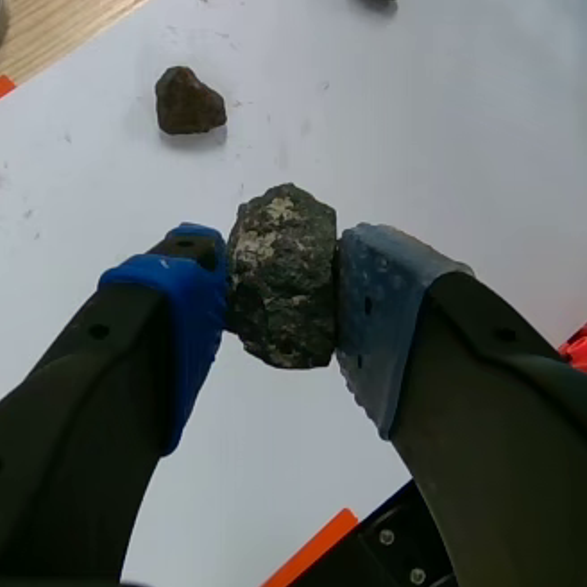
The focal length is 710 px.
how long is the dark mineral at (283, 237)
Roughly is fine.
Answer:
around 4 cm
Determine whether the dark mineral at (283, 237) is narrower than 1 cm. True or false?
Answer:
false
